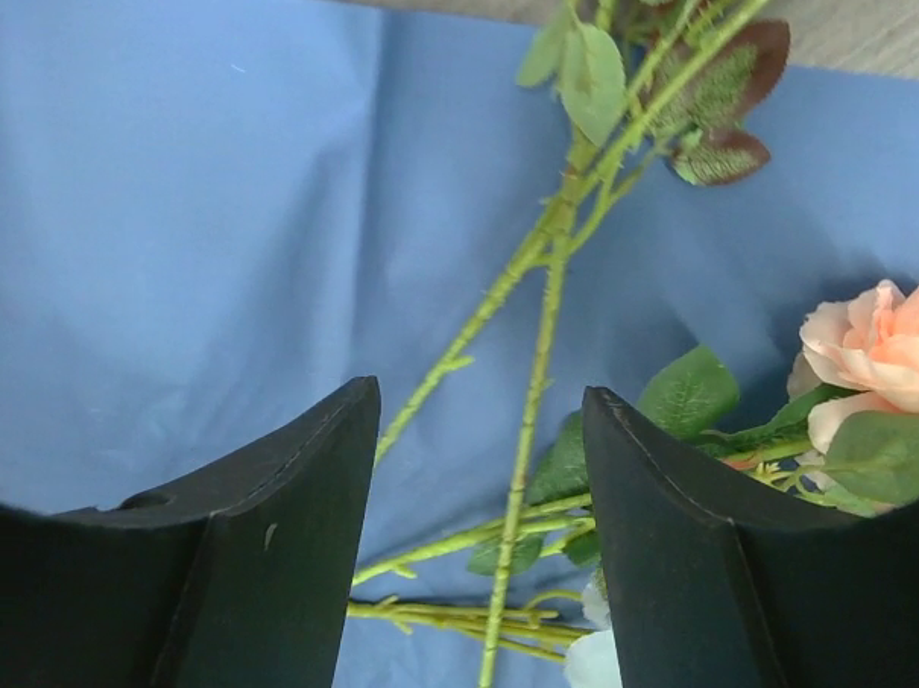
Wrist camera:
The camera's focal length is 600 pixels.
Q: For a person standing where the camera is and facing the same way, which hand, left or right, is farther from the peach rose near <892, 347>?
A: left
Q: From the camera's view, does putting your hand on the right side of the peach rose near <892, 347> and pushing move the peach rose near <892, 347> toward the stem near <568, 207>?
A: yes
